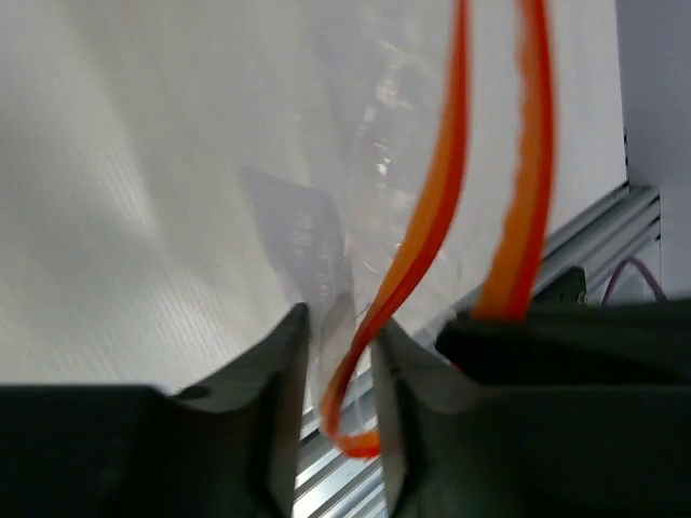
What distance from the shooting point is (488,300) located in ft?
0.387

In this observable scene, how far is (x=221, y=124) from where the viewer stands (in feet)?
0.788

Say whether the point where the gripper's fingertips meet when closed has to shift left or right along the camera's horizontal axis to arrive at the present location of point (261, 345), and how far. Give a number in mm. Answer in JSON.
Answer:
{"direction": "left", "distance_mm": 19}

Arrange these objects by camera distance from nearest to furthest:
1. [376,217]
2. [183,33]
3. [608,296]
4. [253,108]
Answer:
[183,33], [253,108], [376,217], [608,296]

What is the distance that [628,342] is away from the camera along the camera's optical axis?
0.088 m

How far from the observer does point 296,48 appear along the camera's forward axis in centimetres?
25.8

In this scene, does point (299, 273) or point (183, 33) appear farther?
point (299, 273)

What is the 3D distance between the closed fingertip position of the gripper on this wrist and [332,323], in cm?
15.5

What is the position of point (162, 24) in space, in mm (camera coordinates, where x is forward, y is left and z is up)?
(216, 96, 124)

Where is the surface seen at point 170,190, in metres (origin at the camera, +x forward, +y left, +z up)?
(0.230, 0.097, 0.040)

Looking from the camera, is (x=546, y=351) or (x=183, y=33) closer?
(x=546, y=351)

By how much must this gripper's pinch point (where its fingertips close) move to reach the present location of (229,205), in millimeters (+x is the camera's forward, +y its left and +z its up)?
(100, 68, 53)

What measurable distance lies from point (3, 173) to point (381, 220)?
221mm

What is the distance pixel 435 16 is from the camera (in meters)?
0.315

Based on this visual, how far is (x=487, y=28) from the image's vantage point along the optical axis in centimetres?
34.8

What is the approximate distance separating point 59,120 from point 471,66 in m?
0.295

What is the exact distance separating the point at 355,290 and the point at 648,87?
19.06 inches

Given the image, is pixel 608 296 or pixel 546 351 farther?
pixel 608 296

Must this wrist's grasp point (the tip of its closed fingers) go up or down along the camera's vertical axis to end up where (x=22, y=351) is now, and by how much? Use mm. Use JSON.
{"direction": "down", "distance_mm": 24}

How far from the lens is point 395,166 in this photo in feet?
1.033

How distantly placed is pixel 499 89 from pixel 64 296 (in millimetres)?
359

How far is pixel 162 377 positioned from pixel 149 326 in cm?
3.2

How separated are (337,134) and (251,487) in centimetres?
25.2

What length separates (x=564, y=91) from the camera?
1.378 feet

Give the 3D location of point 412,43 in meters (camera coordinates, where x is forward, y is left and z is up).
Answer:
(0.307, -0.048, 0.161)

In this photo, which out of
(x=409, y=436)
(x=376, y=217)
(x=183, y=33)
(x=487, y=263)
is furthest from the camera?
(x=487, y=263)

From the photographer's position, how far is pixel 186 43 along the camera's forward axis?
22.4 cm
